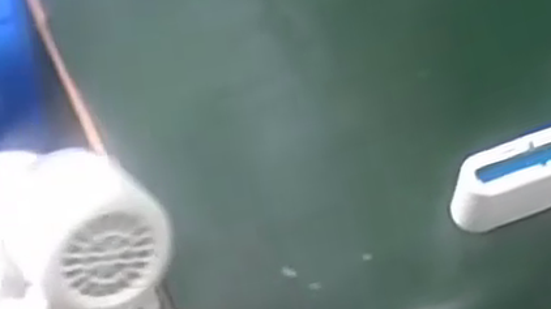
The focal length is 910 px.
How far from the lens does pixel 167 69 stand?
0.497 meters

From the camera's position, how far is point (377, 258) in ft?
1.402

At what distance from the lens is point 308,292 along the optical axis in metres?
0.419

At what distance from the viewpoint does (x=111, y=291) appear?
1.205 ft

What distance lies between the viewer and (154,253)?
37.3cm

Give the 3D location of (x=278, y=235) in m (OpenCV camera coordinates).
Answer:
(0.002, 0.038, 0.435)

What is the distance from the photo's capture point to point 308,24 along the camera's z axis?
1.687 ft

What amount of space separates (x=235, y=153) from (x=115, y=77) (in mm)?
81

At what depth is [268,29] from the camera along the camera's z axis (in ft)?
1.682

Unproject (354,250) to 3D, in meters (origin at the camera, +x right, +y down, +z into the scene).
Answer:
(0.037, 0.045, 0.429)

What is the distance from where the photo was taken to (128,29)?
508 millimetres

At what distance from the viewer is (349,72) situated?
0.505m

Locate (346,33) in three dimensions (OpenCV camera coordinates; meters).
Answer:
(0.041, -0.069, 0.515)
